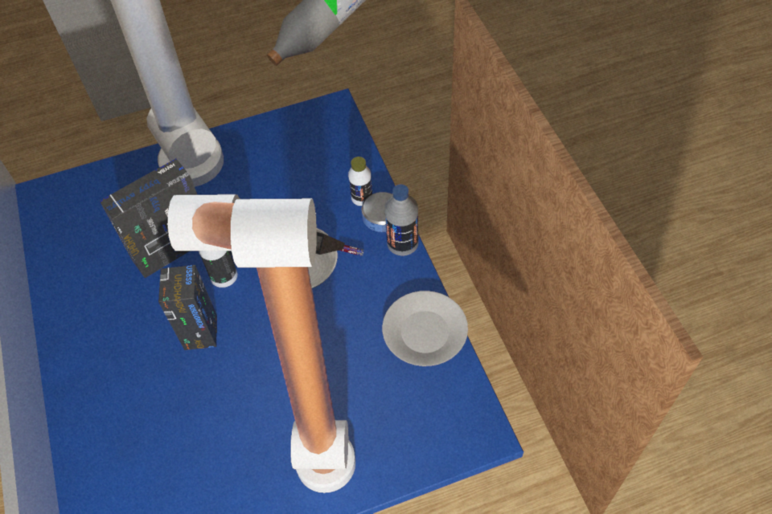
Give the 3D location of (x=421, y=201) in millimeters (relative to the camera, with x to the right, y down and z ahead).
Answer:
(118, -184, 2647)

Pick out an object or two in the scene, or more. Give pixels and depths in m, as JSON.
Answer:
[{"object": "box", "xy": [149, 215], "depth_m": 1.519}, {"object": "plate", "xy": [425, 328], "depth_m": 1.539}]

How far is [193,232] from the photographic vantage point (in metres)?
1.091

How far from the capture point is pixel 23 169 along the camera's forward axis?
9.163ft

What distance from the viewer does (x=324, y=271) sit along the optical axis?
1.612 meters

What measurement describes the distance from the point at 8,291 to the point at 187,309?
1.184ft

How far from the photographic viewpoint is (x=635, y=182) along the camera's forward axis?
2.654 meters

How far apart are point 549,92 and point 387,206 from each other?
1550 millimetres

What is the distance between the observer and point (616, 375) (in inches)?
63.63

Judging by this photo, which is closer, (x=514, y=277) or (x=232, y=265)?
(x=232, y=265)

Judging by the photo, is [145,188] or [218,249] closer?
[218,249]

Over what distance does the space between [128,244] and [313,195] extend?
40.5 cm

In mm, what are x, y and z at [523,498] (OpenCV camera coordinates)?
(359, 628, 2092)

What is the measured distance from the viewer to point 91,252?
1.676 meters

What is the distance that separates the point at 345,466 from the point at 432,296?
39.9 centimetres

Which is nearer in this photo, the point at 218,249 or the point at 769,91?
the point at 218,249

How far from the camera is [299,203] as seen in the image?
2.964 feet

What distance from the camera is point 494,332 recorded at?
236.5cm
